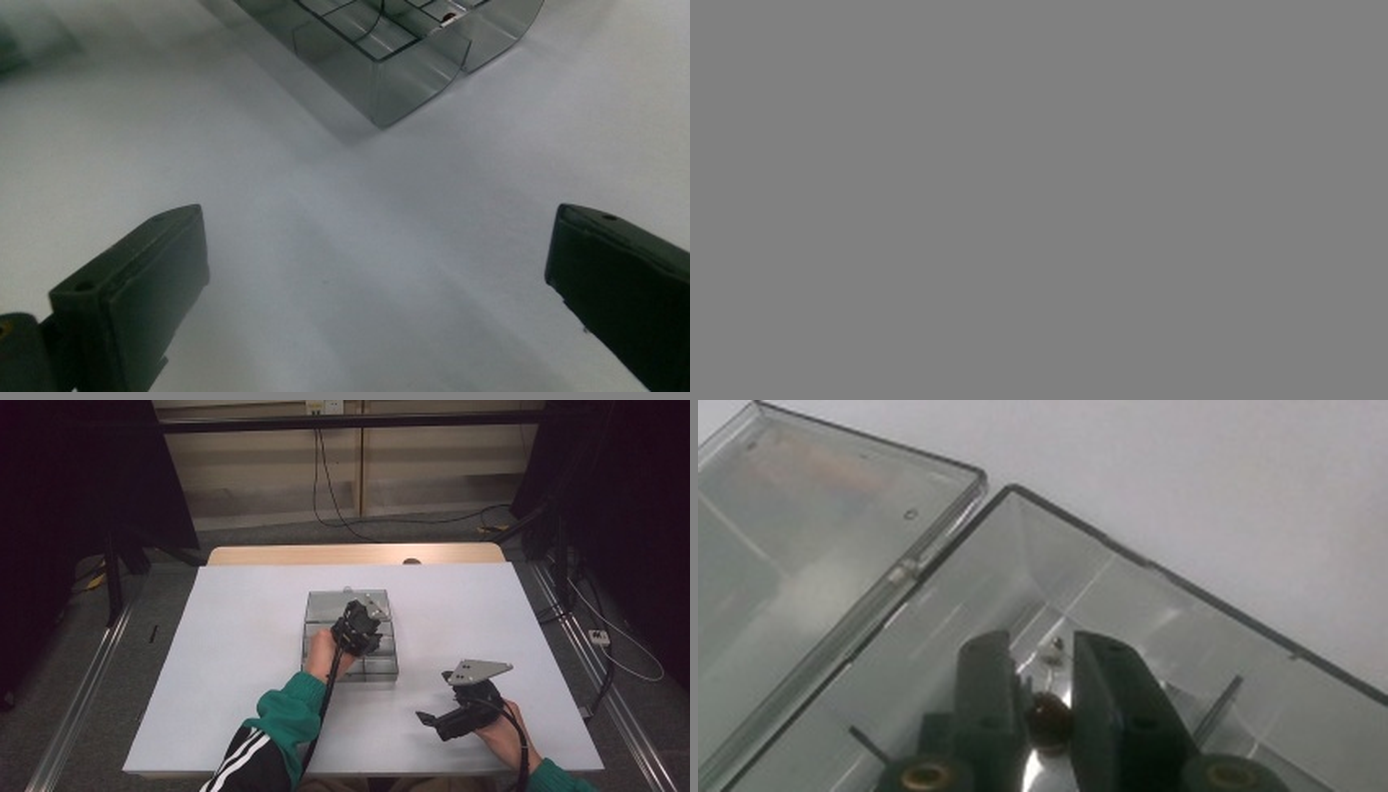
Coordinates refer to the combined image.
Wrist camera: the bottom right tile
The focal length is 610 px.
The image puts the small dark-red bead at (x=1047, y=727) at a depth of 4.3 in.
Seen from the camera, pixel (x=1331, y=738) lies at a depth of 5.8 in.
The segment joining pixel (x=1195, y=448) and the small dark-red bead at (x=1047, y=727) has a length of 4.7 in.
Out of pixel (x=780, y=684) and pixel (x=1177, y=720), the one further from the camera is pixel (x=780, y=684).
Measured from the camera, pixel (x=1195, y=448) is 7.6 in away.
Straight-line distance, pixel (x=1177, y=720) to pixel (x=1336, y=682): 3.6 in.
